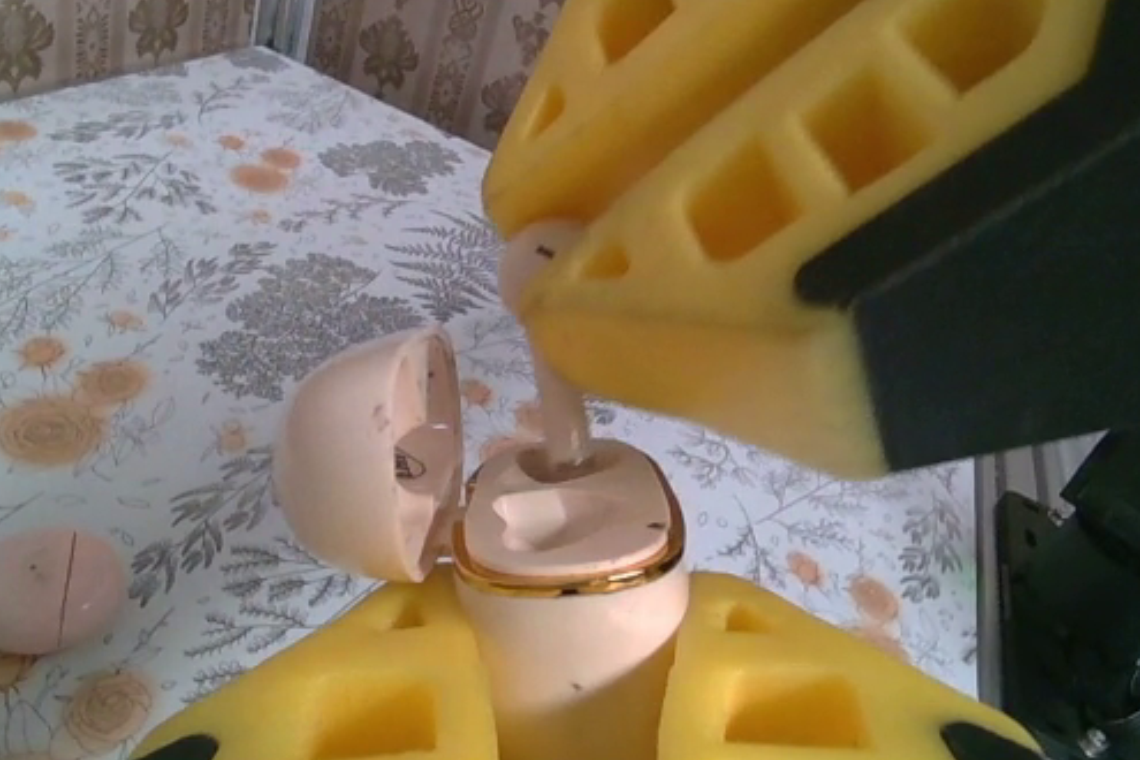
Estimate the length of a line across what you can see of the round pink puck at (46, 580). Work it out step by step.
True size ≈ 4.5 cm
Endpoints: (46, 528), (46, 652)
Apparent size = 652 - 528 = 124 px
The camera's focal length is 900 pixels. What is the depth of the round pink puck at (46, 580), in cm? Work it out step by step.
Distance from the camera = focal length * true size / apparent size = 900 * 4.5 / 124 = 32.7 cm
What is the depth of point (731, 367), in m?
0.08
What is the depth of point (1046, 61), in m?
0.06
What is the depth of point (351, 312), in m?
0.54
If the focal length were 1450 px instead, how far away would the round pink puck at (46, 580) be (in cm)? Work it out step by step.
Distance from the camera = focal length * true size / apparent size = 1450 * 4.5 / 124 = 52.6 cm
